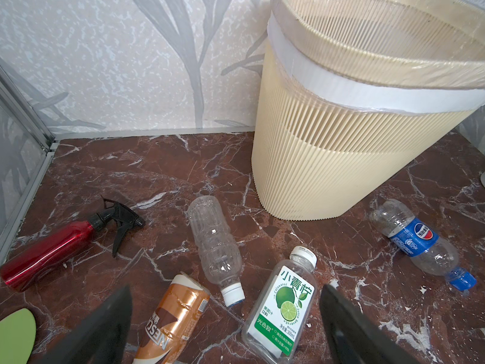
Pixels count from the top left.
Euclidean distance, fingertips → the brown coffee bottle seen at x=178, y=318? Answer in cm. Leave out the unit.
21

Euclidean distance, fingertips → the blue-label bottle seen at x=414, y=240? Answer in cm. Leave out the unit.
41

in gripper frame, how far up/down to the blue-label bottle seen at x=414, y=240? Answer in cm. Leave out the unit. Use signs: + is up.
-15

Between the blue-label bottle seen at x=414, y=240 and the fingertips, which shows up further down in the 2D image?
the fingertips

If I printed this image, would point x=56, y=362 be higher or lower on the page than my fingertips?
lower

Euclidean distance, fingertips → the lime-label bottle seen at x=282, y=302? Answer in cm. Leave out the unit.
24

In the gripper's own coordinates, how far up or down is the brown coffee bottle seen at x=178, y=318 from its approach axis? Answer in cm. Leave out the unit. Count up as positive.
-17

